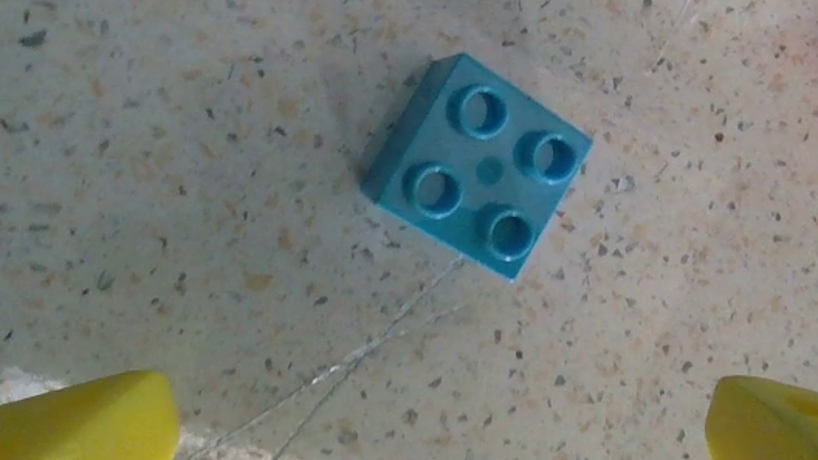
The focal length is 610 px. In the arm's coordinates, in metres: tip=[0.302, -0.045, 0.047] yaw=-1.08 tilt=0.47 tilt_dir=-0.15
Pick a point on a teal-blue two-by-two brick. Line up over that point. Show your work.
Teal-blue two-by-two brick: pixel (479, 166)
Spot straight below the gripper: (390, 329)
Error right in the picture ≈ 0.012 m
Error up in the picture ≈ 0.035 m
Picture right, in the arm's axes = (cos(yaw), sin(yaw)) = (cos(-1.08), sin(-1.08)) = (0.471, -0.882)
Picture up, in the arm's axes = (-sin(yaw), cos(yaw)) = (0.882, 0.471)
Move = error right × picture right + error up × picture up = 0.012 × (0.471, -0.882) + 0.035 × (0.882, 0.471) = (0.037, 0.006) m
Target = tip + move = (0.302, -0.045) + (0.037, 0.006) = (0.339, -0.039) m
Length of the move = √(0.037² + 0.006²) = 0.037 m
Already lined up (within 0.02 m)? 0.037 ≥ 0.02, so no
